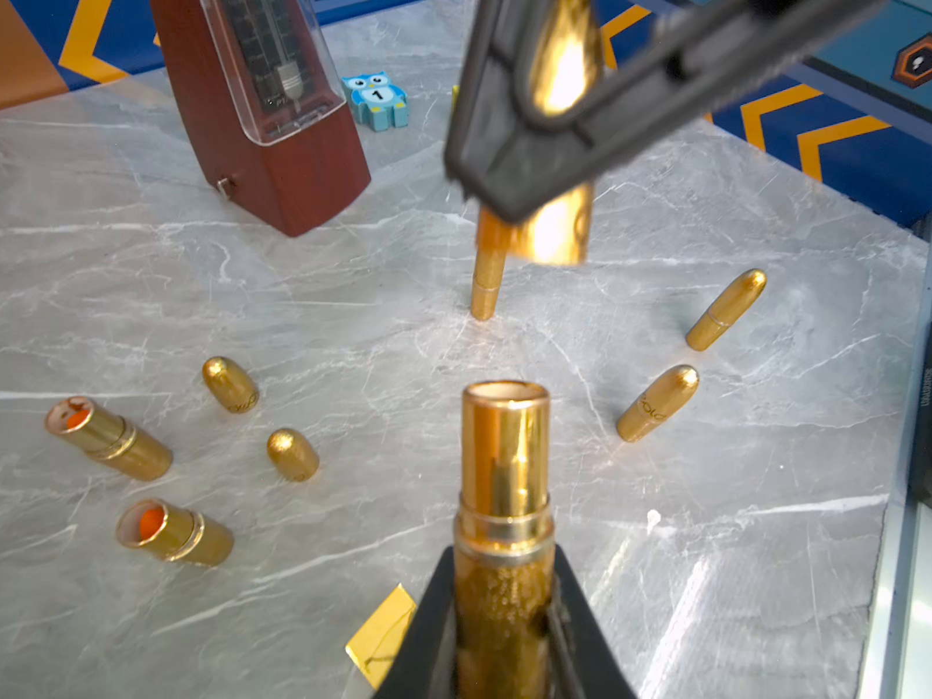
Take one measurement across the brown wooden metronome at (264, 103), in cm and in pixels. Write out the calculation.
True size: about 11.3 cm
Edges: (187, 131), (338, 77)
Size in the image = sqrt((338 - 187)^2 + (131 - 77)^2) = 160 px
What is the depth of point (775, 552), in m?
0.236
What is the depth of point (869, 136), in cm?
47.9
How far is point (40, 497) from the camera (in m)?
0.194
